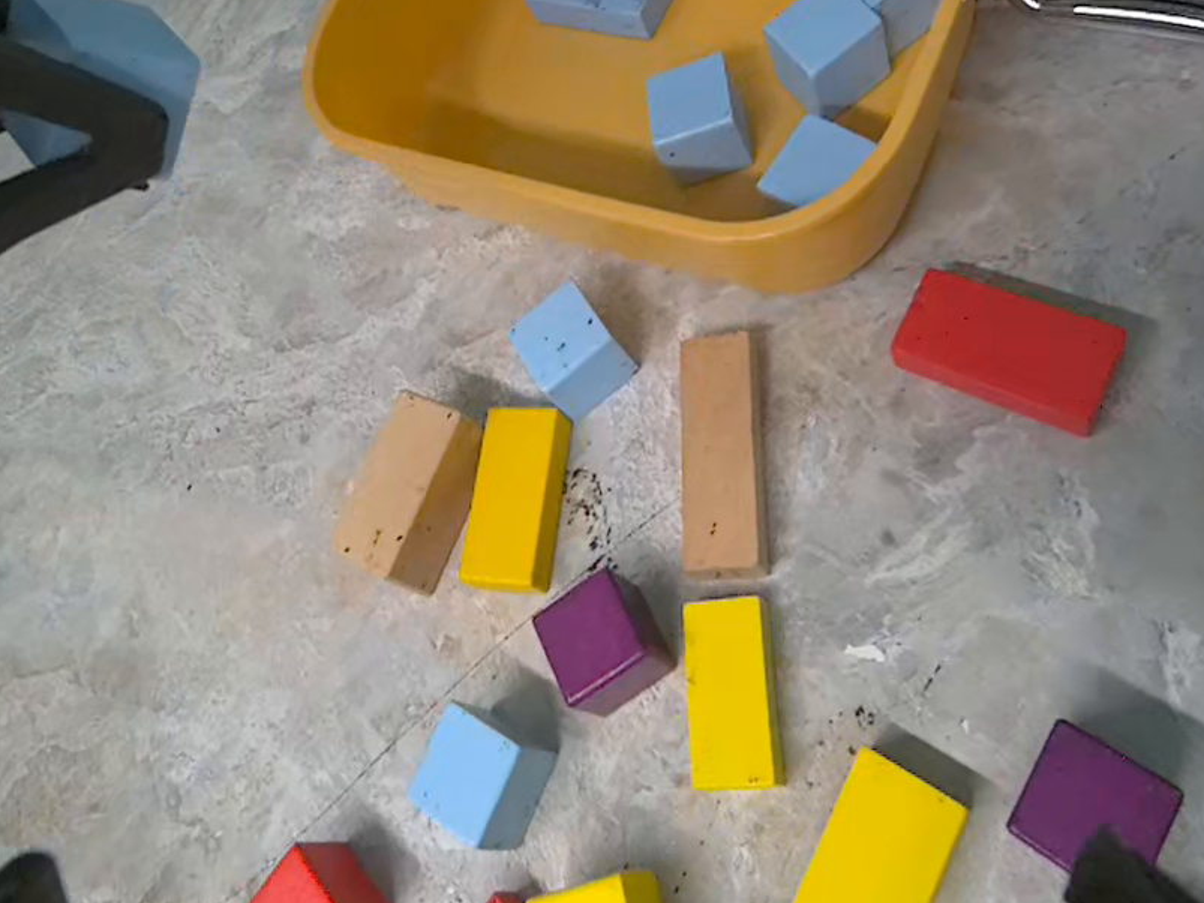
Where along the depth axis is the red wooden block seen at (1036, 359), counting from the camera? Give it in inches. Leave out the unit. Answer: 11.8
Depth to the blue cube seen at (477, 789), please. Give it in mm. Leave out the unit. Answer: 303
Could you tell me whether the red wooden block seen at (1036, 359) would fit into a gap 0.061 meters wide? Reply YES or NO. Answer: YES.
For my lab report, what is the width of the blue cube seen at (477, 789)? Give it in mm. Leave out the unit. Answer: 37
